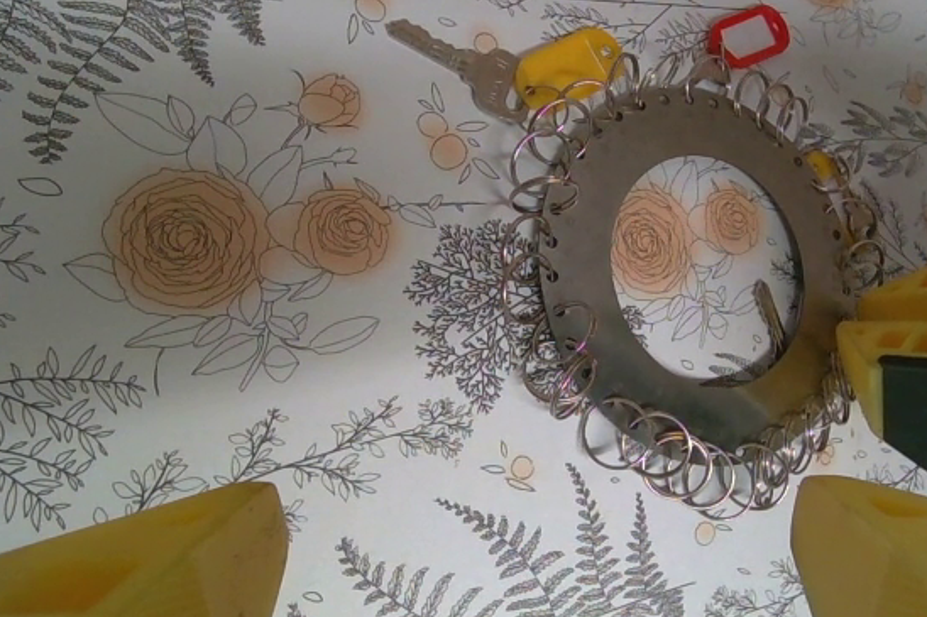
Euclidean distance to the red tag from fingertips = 0.24 meters.
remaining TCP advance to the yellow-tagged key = 0.17 meters.
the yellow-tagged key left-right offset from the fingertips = 0.01 meters right.
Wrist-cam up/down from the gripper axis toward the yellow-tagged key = Up.
